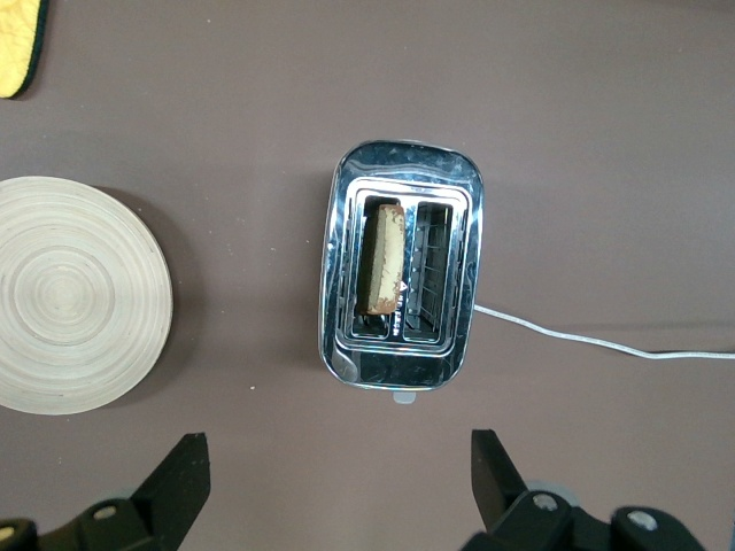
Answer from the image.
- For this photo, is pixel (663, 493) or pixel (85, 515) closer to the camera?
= pixel (85, 515)
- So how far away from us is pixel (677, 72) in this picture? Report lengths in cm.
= 61.8
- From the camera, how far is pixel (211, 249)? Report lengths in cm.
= 60.2
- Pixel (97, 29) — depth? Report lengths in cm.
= 56.4
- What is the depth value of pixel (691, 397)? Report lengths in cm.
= 66.8
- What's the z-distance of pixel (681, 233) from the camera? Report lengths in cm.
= 64.1
